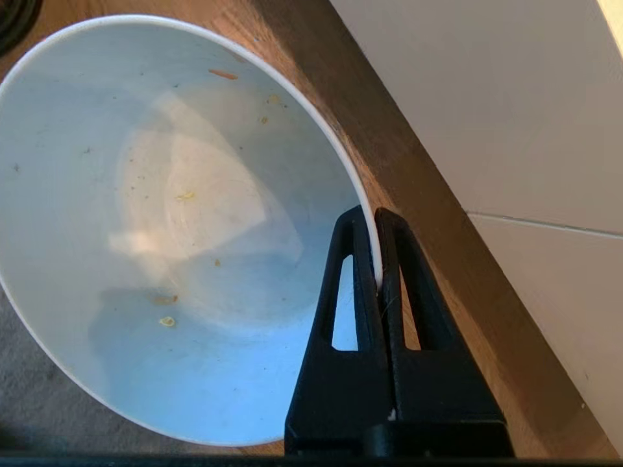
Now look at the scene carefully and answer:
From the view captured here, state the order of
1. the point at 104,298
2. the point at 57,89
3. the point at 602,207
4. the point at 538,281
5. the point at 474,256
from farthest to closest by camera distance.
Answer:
the point at 474,256, the point at 538,281, the point at 602,207, the point at 104,298, the point at 57,89

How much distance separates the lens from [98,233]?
161 mm

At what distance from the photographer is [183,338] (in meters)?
0.169

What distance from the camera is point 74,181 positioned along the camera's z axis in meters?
0.153

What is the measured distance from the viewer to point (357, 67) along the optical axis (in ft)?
2.026

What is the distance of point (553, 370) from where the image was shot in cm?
77.4

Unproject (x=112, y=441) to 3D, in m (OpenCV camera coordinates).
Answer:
(-0.267, 0.281, 0.578)

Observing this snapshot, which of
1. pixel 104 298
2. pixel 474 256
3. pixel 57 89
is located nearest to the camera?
pixel 57 89

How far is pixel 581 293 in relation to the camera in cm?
45.4

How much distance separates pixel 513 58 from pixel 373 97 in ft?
1.095

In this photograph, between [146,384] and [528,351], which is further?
[528,351]

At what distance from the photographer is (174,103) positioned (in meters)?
0.149

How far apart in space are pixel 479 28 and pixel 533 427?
2.502 ft

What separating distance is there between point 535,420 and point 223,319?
0.823 metres

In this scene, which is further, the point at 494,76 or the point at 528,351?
the point at 528,351

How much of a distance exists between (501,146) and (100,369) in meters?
0.377

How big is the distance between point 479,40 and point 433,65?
7.3cm

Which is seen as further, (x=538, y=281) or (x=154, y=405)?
(x=538, y=281)

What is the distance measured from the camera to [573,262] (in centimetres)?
42.3

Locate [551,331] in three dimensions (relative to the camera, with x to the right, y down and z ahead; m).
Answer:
(0.349, 0.142, 0.582)

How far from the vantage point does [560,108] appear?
0.987 feet

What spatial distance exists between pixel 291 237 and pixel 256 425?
7.0 centimetres

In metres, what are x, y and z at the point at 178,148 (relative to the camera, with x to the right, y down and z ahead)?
(-0.050, -0.032, 0.161)
